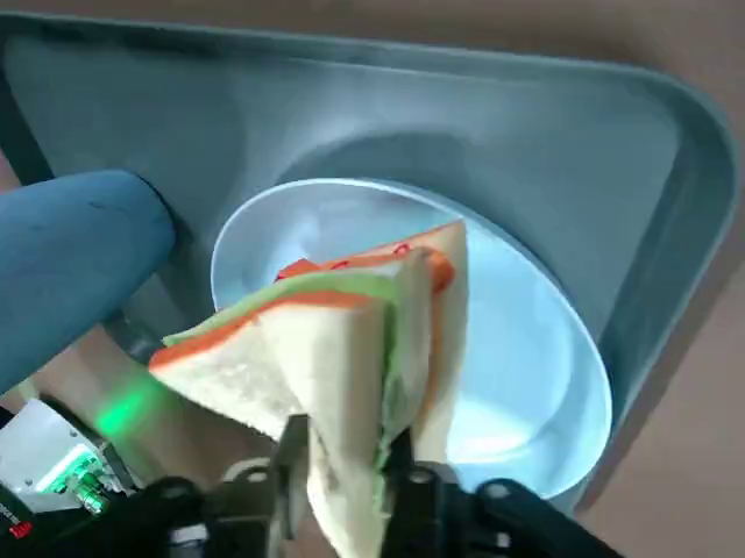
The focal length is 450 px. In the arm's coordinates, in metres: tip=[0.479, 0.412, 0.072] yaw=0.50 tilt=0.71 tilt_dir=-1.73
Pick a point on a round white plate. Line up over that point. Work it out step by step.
Round white plate: at (512, 385)
Where the gripper would land: (425, 318)
Gap right in the image ≈ 0.044 m
Gap up in the image ≈ -0.015 m
Image right, in the arm's axes = (cos(yaw), sin(yaw)) = (cos(0.50), sin(0.50)) = (0.878, 0.479)
Image up, in the arm's axes = (-sin(yaw), cos(yaw)) = (-0.479, 0.878)
Move = gap right * image right + gap up * image up = 0.044 * (0.878, 0.479) + (-0.015) * (-0.479, 0.878) = (0.046, 0.008) m
New position = tip + move = (0.479, 0.412) + (0.046, 0.008) = (0.525, 0.420) m
Distance to move = sqrt(0.046^2 + 0.008^2) = 0.047 m
Lined up already (within 0.02 m)? 0.047 >= 0.02, so no
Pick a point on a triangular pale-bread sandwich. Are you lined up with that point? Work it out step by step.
Triangular pale-bread sandwich: at (350, 350)
Where the gripper would land: (425, 318)
Gap right in the image ≈ 0.012 m, after correcting for the viewing angle (in raw pixels, the point is left of the landing spot)
Gap up in the image ≈ 0.064 m, after correcting for the viewing angle (in raw pixels, the point is below the landing spot)
Image right, in the arm's axes = (cos(yaw), sin(yaw)) = (cos(0.50), sin(0.50)) = (0.878, 0.479)
Image up, in the arm's axes = (-sin(yaw), cos(yaw)) = (-0.479, 0.878)
Move = gap right * image right + gap up * image up = 0.012 * (0.878, 0.479) + 0.064 * (-0.479, 0.878) = (-0.020, 0.062) m
New position = tip + move = (0.479, 0.412) + (-0.020, 0.062) = (0.459, 0.474) m
Distance to move = sqrt((-0.020)^2 + 0.062^2) = 0.065 m
Lined up (within 0.02 m)? 0.065 >= 0.02, so no
